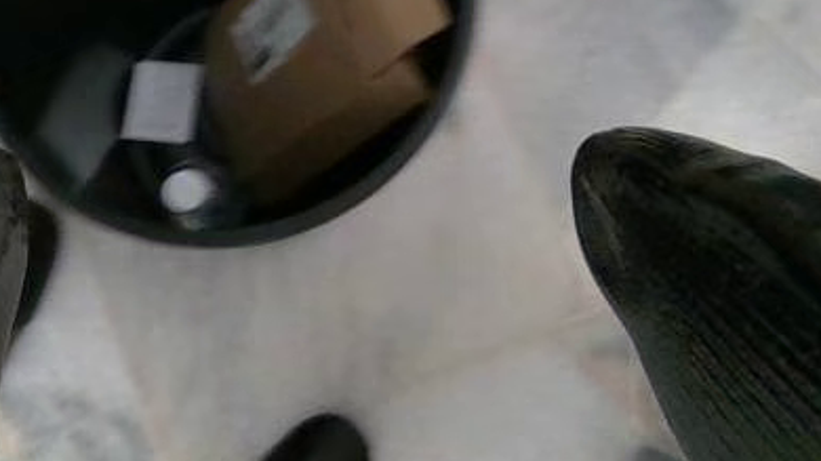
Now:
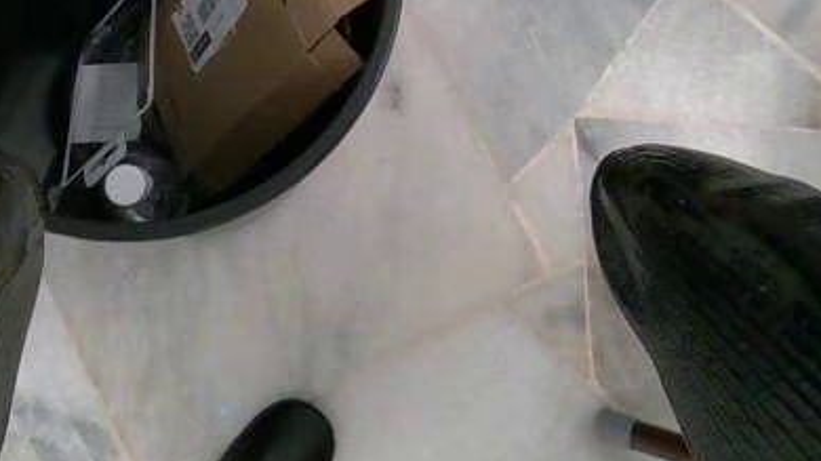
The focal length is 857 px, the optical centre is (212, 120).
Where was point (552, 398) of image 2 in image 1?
[593, 434]
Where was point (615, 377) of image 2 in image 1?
[656, 415]
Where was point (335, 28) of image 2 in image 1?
[404, 56]
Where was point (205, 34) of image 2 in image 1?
[264, 49]
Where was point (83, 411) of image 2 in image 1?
[123, 409]
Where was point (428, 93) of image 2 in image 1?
[485, 119]
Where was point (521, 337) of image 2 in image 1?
[564, 370]
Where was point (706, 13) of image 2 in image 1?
[774, 56]
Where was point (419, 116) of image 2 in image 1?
[475, 142]
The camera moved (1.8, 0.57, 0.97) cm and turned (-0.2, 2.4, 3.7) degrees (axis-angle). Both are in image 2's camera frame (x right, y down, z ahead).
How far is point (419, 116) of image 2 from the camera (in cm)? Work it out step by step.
Same point in image 1: (475, 142)
Lens distortion: small
Without the rotation = (475, 142) rotated by (0.2, -2.4, -3.7) degrees = (437, 123)
Parallax in x = 437 − 419 = 18 px
Pixels from centre = 437 − 212 = 225 px
Depth = (focal length × move right − pixels from centre × move ahead) ÷ parallax = (857 × 1.8 − 225 × 0.97) ÷ 18 = (1542.6 − 218.25) ÷ 18 = 1324.35 ÷ 18 = 73.6 cm
